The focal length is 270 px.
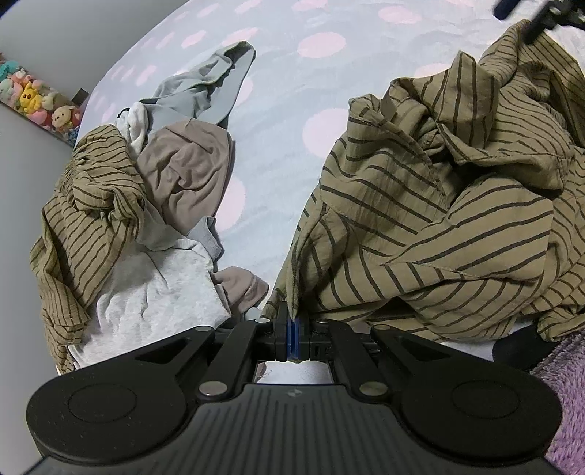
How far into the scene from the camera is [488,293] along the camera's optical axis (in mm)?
104

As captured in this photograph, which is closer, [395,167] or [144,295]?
[395,167]

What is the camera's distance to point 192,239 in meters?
0.242

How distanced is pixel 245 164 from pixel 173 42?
1.611ft

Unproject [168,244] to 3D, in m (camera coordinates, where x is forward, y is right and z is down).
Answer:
(0.241, -0.123, 0.010)

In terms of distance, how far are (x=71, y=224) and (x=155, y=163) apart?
10.6 cm

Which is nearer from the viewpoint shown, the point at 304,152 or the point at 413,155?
the point at 413,155

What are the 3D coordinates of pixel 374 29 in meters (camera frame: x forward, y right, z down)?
(0.263, 0.105, -0.269)

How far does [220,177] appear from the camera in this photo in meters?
0.249

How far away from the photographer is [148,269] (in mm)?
225

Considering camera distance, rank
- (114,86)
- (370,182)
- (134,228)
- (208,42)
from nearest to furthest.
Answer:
(370,182), (134,228), (208,42), (114,86)

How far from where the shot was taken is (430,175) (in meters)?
0.131

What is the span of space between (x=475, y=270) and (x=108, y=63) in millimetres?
2021

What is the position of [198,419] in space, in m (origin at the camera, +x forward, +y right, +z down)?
(0.043, -0.020, 0.039)

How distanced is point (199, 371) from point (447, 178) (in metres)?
0.158

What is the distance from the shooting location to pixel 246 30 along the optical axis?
0.351 metres

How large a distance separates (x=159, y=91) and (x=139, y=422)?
0.396 metres

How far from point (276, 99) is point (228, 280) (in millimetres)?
200

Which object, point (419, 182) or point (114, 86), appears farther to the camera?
point (114, 86)

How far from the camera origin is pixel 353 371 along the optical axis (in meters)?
0.061

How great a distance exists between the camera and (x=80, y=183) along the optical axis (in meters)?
0.177

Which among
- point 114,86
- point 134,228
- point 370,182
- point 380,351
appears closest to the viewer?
point 380,351

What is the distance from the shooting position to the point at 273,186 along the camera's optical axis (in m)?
0.238
